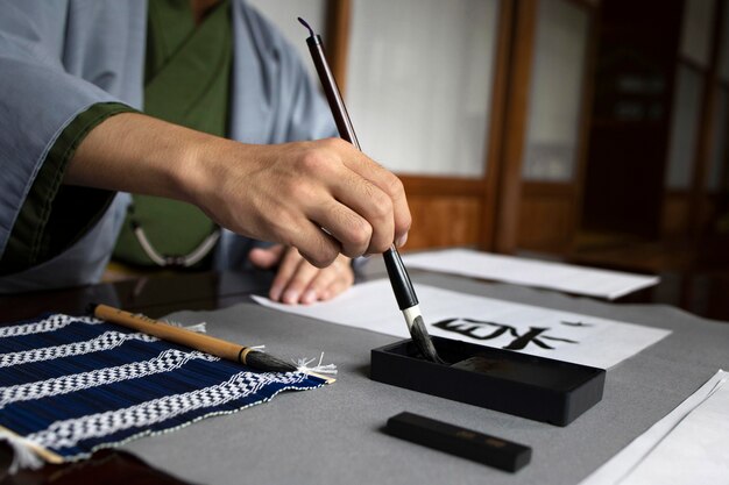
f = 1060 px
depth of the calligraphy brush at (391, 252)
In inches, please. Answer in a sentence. The distance from the camera to the calligraphy brush at (391, 252) is 27.2 inches.
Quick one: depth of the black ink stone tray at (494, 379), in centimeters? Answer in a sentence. The black ink stone tray at (494, 379) has a depth from the camera of 59.4 centimeters.
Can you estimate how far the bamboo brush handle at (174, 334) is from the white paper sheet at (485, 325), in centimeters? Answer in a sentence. As the crow flies, the white paper sheet at (485, 325) to the bamboo brush handle at (174, 334) is 26.1 centimeters.
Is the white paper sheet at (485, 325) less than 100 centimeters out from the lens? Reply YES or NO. YES
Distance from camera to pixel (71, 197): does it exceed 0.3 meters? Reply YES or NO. YES
